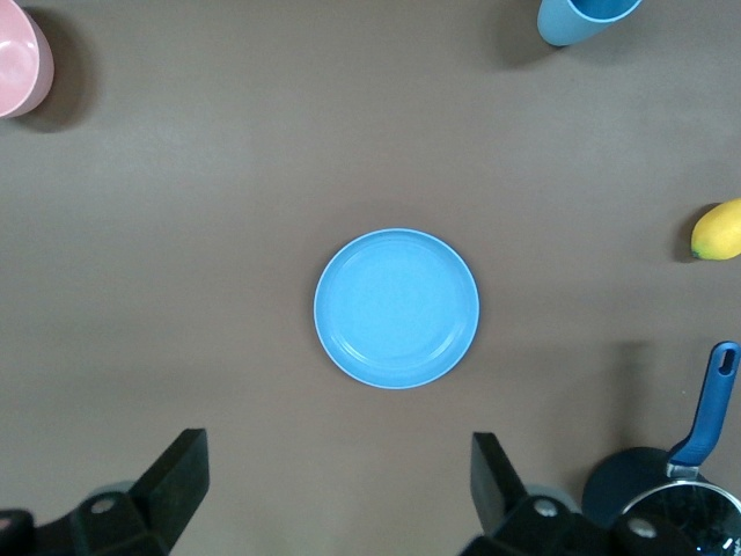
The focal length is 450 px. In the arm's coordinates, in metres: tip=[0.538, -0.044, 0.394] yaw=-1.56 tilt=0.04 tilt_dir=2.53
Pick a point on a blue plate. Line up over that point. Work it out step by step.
Blue plate: pixel (397, 298)
Spot straight below the gripper: (368, 281)
Offset right in the image ≈ 0.036 m
Offset up in the image ≈ -0.021 m
Image right, in the arm's axes = (cos(yaw), sin(yaw)) = (cos(-1.56), sin(-1.56)) = (0.011, -1.000)
Image up, in the arm's axes = (-sin(yaw), cos(yaw)) = (1.000, 0.011)
Move = offset right × image right + offset up × image up = 0.036 × (0.011, -1.000) + (-0.021) × (1.000, 0.011) = (-0.021, -0.036) m
Target = tip + move = (0.538, -0.044) + (-0.021, -0.036) = (0.517, -0.080) m
Length of the move = √((-0.021)² + (-0.036)²) = 0.042 m
Lined up before the move (within 0.02 m)? 0.042 ≥ 0.02, so no
